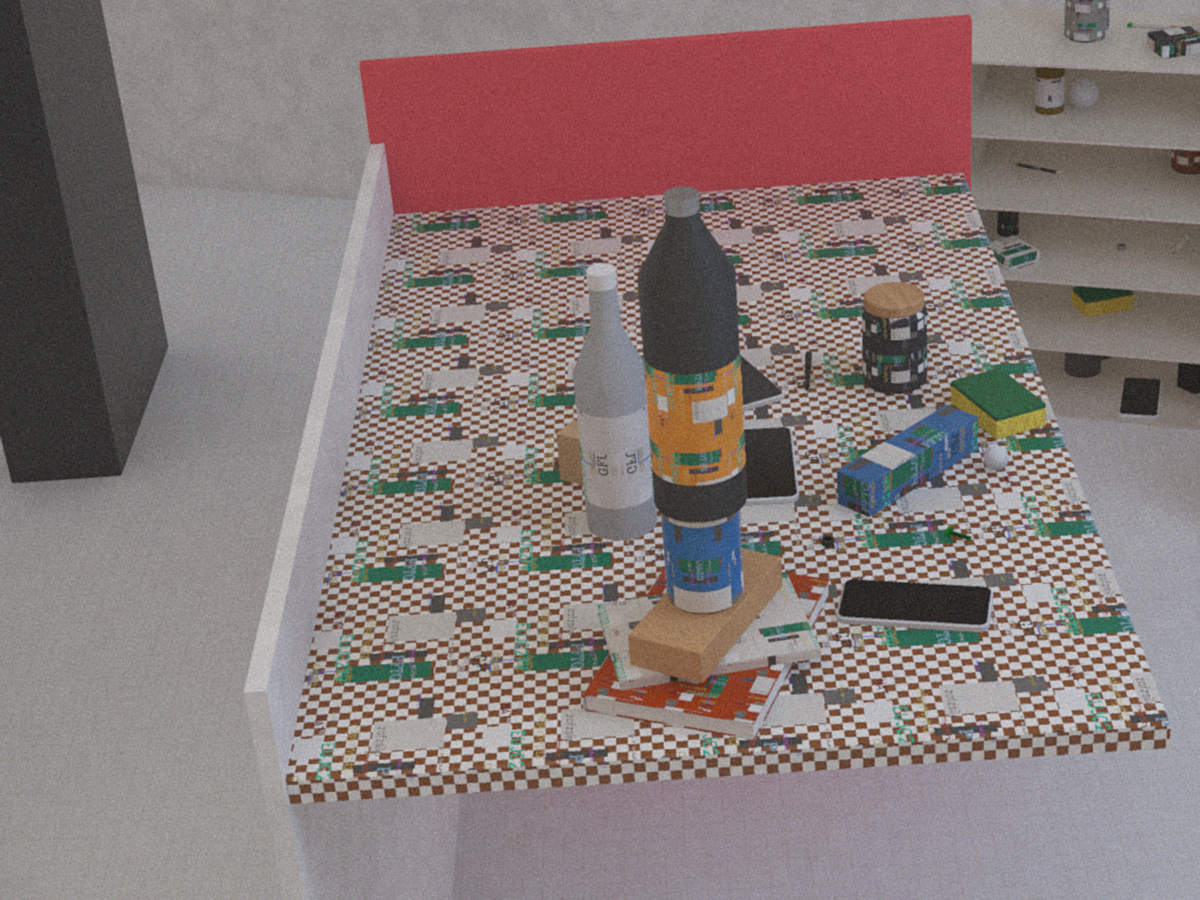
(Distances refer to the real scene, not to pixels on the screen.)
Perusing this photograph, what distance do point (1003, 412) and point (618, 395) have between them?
477 millimetres

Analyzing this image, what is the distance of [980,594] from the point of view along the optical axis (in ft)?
7.230

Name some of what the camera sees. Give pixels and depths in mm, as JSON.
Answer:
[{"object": "sponge", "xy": [998, 403], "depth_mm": 2493}, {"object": "can", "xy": [703, 564], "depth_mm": 2076}]

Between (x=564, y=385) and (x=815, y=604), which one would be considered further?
(x=564, y=385)

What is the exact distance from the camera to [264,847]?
3.436m

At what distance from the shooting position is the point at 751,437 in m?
2.512

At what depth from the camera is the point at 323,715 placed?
212.7cm

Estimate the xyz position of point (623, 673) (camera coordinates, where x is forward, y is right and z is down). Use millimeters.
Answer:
(2097, 22, 212)

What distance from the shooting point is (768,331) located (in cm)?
275.6

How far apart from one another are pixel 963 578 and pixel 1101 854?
3.900 feet

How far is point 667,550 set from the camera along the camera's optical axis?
6.866 feet

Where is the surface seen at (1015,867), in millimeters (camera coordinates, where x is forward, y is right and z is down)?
(3262, 613, 616)

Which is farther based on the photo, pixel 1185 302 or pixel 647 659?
pixel 1185 302

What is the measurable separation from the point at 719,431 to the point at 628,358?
29.0 cm

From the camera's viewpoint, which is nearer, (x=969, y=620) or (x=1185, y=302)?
(x=969, y=620)

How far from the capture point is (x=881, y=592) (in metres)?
2.220

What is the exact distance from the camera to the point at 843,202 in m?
3.079

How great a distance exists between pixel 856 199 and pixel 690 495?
1.156 m
